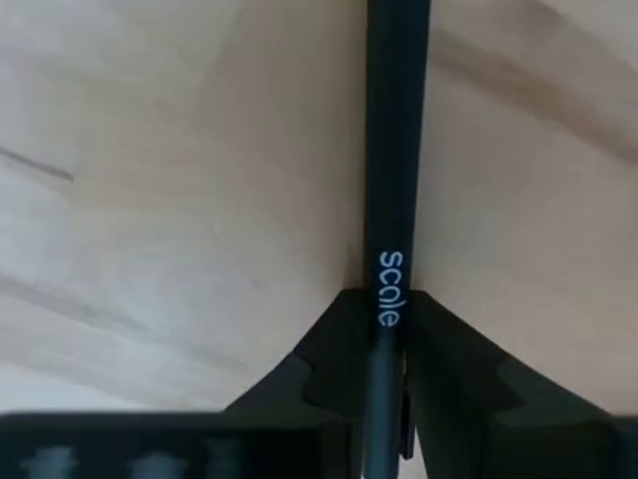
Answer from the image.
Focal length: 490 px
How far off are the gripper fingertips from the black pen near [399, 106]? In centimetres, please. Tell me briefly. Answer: I estimate 4.7 centimeters.
